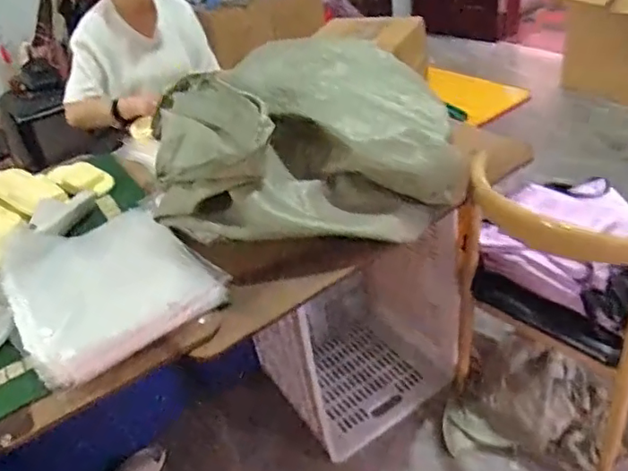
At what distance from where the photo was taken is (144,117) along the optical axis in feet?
5.243

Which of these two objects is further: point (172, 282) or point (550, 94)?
point (550, 94)

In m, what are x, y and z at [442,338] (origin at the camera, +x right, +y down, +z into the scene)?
(0.357, 0.288, 1.562)

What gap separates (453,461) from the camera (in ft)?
4.611

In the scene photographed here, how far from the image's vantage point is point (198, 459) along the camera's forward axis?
1485 millimetres

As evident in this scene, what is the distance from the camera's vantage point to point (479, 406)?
142.0 cm

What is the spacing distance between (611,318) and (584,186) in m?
0.362

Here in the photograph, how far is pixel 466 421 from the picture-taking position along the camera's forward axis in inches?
56.14

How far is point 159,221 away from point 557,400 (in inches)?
39.65

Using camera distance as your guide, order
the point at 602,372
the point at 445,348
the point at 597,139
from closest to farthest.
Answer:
the point at 602,372 → the point at 445,348 → the point at 597,139

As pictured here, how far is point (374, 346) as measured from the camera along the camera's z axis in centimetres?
168.2

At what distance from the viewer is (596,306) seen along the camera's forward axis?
1.120 m

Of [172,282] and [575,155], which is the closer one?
[172,282]

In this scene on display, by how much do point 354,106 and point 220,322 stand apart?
1.659ft

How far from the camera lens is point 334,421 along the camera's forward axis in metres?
1.508

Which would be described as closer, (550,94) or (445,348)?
(445,348)

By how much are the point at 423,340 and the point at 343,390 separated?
267 millimetres

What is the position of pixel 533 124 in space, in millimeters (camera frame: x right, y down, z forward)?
(967, -491, 2461)

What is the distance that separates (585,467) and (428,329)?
509 millimetres

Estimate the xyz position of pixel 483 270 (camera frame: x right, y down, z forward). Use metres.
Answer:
(0.385, 0.080, 1.272)

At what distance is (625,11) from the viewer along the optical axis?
2197 mm

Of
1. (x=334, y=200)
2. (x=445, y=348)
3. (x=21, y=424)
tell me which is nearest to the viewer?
(x=21, y=424)

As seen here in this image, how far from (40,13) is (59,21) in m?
0.099
